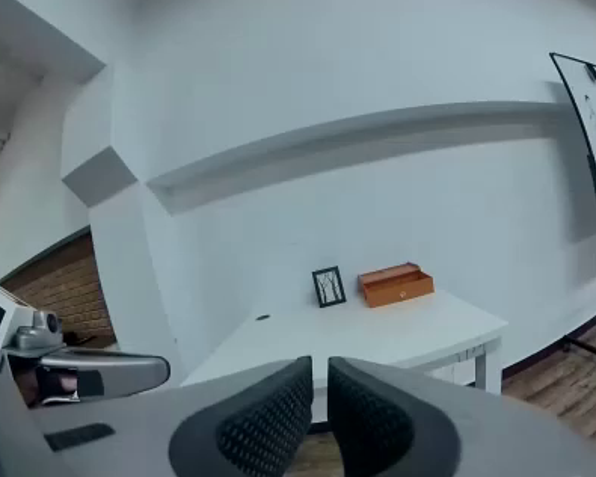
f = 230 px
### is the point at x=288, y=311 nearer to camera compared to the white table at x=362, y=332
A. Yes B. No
B

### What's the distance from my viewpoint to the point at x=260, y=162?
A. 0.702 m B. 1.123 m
B

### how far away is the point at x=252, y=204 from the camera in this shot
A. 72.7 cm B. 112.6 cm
B

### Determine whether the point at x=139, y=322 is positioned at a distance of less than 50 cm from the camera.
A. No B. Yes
A

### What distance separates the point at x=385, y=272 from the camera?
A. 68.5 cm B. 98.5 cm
B

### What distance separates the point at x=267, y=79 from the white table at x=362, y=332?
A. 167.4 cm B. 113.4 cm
B

